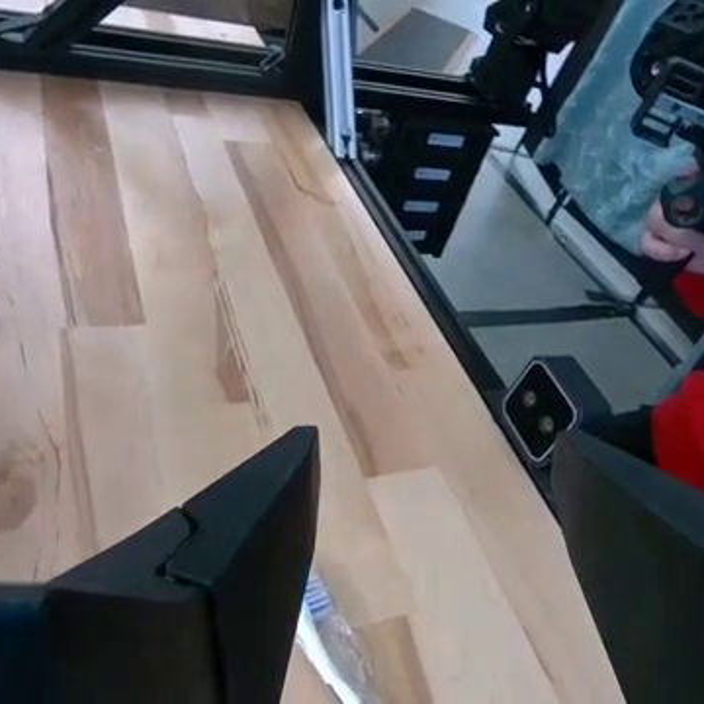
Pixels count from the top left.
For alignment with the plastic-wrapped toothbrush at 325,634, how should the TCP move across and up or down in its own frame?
left 1.3 inches, then down 5.4 inches

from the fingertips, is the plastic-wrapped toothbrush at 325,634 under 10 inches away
yes

